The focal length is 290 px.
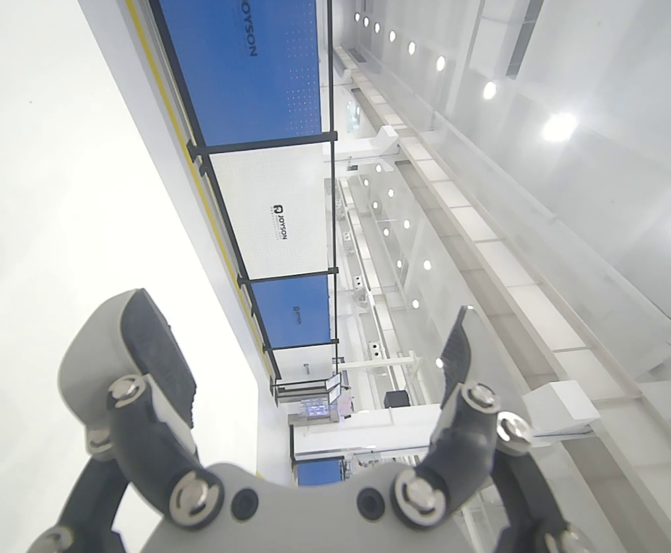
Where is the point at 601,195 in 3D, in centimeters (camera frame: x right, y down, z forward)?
(244.3, -75.9, 306.7)

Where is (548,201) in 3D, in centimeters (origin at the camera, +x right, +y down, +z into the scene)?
(229.7, -83.3, 354.3)

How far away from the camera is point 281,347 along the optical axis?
8.967 feet

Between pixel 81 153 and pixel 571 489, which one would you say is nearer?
pixel 81 153

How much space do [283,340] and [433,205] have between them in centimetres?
368.3

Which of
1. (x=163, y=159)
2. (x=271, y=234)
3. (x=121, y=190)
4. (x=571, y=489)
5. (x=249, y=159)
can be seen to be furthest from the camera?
(x=571, y=489)

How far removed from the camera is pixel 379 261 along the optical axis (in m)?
5.969

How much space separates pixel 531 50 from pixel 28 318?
481.3 cm

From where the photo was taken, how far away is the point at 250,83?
58.15 inches

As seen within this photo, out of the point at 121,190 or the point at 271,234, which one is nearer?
the point at 121,190

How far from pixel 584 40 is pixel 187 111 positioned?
372.2 centimetres

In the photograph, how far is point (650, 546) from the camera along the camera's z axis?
258.5cm

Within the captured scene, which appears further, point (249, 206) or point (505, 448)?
point (249, 206)

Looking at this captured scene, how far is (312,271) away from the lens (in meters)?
2.205

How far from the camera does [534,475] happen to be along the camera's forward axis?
0.078 m

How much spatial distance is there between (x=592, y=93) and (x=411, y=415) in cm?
372.3

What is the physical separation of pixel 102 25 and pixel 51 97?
55.36 inches

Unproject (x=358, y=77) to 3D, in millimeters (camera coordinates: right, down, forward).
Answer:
(436, -4384, 6578)

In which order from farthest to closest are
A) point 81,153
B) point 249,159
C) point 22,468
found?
point 249,159, point 81,153, point 22,468

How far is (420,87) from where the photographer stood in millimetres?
5382

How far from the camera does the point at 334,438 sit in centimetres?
349.2

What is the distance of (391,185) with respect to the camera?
5.978 m

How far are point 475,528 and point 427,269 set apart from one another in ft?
11.786
